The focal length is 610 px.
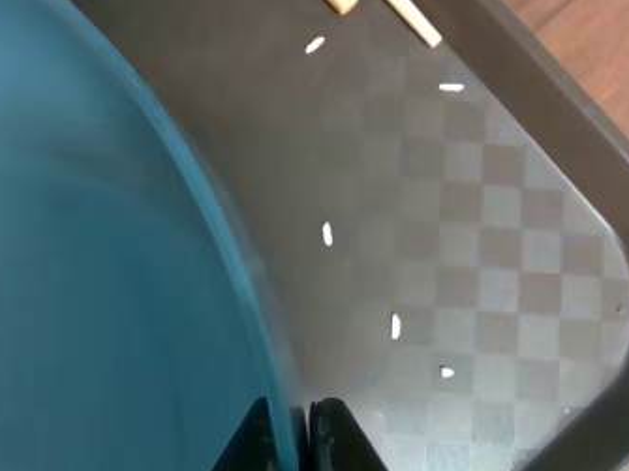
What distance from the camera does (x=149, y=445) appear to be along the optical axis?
0.128 metres

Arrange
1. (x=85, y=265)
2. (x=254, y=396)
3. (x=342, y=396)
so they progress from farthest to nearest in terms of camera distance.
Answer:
(x=342, y=396)
(x=85, y=265)
(x=254, y=396)

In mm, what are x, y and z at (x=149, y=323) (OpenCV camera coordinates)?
(-34, 18, 126)

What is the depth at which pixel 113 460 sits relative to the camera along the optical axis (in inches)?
5.14

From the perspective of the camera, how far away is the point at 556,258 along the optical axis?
18.3 cm

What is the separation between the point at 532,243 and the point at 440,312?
0.035 meters

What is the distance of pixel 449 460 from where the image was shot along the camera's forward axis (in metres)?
0.175

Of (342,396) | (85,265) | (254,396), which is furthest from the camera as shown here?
(342,396)

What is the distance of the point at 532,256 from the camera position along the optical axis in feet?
0.598

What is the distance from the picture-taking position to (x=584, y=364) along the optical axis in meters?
0.180

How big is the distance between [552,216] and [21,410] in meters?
0.152

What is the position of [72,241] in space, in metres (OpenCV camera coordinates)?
(-0.052, 0.001, 0.130)

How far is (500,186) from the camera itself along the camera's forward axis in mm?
184

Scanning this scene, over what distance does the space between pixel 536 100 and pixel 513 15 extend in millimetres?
27

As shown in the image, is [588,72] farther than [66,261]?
Yes

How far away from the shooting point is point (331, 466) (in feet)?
0.233

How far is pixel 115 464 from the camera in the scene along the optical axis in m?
0.131

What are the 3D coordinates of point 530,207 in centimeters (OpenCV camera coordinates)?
(6.4, -0.9, 18.4)

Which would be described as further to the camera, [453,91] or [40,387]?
[453,91]

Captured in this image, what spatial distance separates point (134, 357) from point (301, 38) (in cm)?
10.9

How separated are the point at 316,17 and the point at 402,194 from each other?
6.1 cm

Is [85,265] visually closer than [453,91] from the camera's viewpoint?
Yes

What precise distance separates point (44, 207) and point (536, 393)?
14.1 centimetres
